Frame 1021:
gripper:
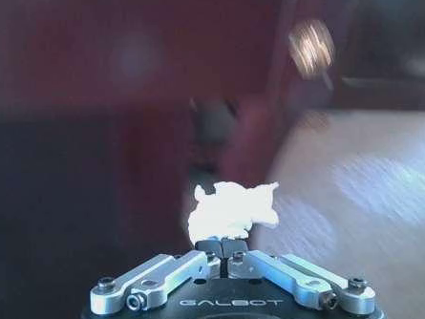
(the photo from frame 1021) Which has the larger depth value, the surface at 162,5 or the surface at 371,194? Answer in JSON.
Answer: {"estimate": "surface at 371,194"}
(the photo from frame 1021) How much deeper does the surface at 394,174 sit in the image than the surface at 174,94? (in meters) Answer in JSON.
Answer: {"estimate_m": 1.207}
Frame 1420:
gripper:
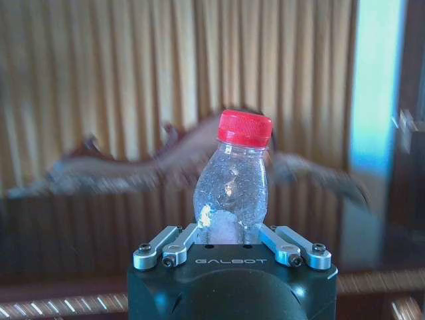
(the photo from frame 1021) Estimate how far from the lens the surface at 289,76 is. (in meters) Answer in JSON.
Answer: {"estimate_m": 0.381}
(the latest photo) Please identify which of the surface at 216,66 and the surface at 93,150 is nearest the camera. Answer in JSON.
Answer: {"estimate": "surface at 93,150"}
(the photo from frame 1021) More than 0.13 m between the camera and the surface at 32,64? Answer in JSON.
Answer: {"estimate": true}
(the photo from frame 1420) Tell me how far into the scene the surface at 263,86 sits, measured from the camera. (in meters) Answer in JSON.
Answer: {"estimate_m": 2.510}
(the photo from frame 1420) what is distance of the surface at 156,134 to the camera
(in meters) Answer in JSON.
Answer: {"estimate_m": 2.456}
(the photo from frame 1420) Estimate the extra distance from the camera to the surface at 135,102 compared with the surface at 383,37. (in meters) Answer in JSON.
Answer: {"estimate_m": 0.587}
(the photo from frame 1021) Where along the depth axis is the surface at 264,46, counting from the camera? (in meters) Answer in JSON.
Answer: {"estimate_m": 0.353}
